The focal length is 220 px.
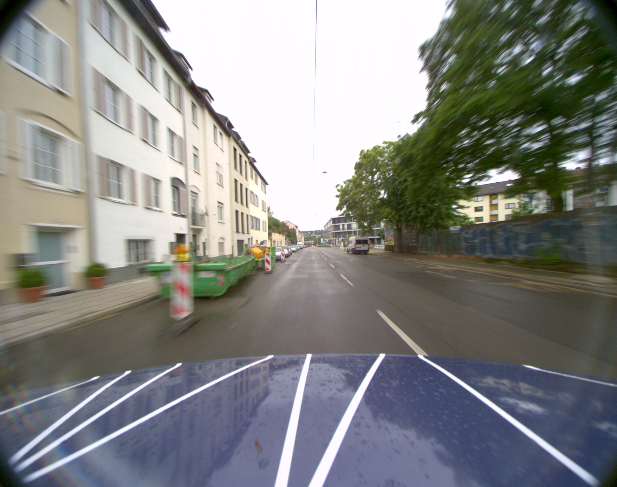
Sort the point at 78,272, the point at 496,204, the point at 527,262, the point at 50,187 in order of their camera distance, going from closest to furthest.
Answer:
the point at 50,187 → the point at 78,272 → the point at 527,262 → the point at 496,204

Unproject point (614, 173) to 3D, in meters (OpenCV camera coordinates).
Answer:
(10.88, -2.58, 7.73)

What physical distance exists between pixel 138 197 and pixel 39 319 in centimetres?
691

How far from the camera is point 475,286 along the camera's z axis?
26.4 feet

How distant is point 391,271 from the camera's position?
509 inches

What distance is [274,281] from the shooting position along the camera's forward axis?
10094 millimetres

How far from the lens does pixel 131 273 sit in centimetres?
964

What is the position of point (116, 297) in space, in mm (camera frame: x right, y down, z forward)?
(-6306, 1680, 7091)

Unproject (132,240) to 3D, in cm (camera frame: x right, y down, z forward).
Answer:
(-801, -25, 979)

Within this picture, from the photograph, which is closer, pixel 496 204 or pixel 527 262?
pixel 527 262

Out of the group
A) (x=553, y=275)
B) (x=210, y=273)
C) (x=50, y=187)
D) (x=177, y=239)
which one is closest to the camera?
(x=210, y=273)

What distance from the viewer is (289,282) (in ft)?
32.0

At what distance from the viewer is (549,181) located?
8.53 m

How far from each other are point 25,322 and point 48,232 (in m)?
3.59

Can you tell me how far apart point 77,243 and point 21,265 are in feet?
5.67

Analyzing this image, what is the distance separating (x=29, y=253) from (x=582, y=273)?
18331 millimetres

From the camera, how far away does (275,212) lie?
71.5 metres

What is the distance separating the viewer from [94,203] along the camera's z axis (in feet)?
26.6

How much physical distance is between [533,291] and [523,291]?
27cm

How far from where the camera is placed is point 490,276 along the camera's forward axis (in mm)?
9536

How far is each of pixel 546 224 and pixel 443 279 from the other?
487cm

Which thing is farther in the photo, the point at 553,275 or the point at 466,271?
the point at 466,271

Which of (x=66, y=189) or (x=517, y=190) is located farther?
(x=517, y=190)
